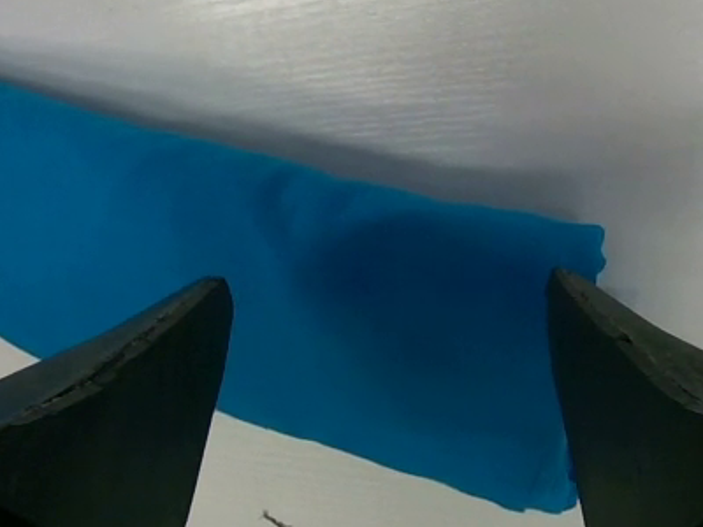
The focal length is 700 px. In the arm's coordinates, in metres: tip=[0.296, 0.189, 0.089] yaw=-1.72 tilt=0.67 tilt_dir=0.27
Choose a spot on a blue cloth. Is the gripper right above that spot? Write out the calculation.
Blue cloth: at (30, 216)
Where the gripper would land: (424, 248)
Gap right in the image ≈ -0.128 m
Gap up in the image ≈ -0.003 m
Image right, in the arm's axes = (cos(yaw), sin(yaw)) = (cos(-1.72), sin(-1.72)) = (-0.149, -0.989)
Image up, in the arm's axes = (-sin(yaw), cos(yaw)) = (0.989, -0.149)
Move = gap right × image right + gap up × image up = -0.128 × (-0.149, -0.989) + (-0.003) × (0.989, -0.149) = (0.016, 0.127) m
Target = tip + move = (0.296, 0.189) + (0.016, 0.127) = (0.312, 0.316) m
Length of the move = √(0.016² + 0.127²) = 0.128 m
Lined up (within 0.02 m)? 0.128 ≥ 0.02, so no
